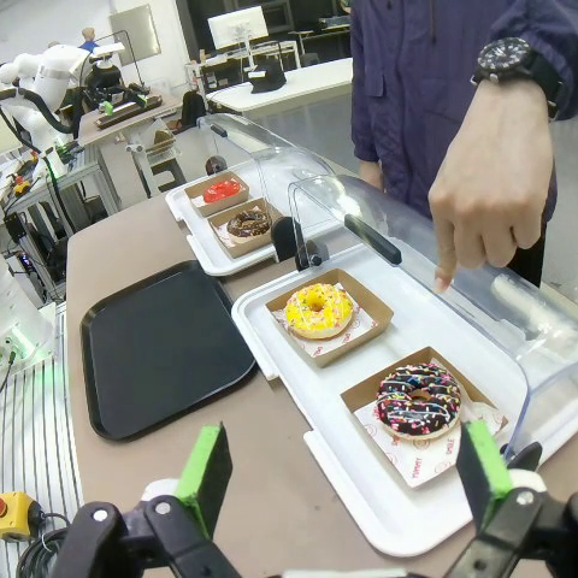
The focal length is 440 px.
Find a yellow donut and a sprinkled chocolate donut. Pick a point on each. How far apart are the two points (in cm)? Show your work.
Yellow donut: pixel (319, 310), depth ≈ 61.0 cm
Sprinkled chocolate donut: pixel (418, 397), depth ≈ 45.4 cm
Difference across the image ≈ 14.2 cm
Depth difference = 61.0 - 45.4 = 15.6 cm
Distance = √(difference across the image² + depth difference²) = √(14.2² + 15.6²) = 21.1 cm
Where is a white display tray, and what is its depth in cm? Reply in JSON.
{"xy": [402, 520], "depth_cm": 38.3}
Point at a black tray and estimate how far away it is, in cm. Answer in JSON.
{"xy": [164, 346], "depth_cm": 63.5}
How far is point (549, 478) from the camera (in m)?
0.39
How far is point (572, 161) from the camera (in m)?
2.54
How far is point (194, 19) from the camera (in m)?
4.42
